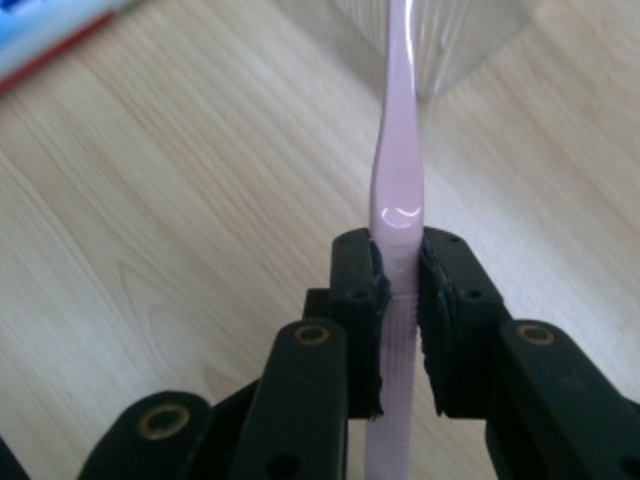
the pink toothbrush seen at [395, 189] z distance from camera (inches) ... 3.7
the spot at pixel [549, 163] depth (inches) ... 8.5
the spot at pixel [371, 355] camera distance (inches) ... 3.0
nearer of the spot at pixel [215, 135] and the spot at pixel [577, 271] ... spot at pixel [577, 271]
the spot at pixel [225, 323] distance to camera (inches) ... 9.0
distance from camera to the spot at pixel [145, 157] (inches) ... 9.7
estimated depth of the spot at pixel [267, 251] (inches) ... 9.1
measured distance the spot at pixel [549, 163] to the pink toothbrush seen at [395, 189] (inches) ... 6.5
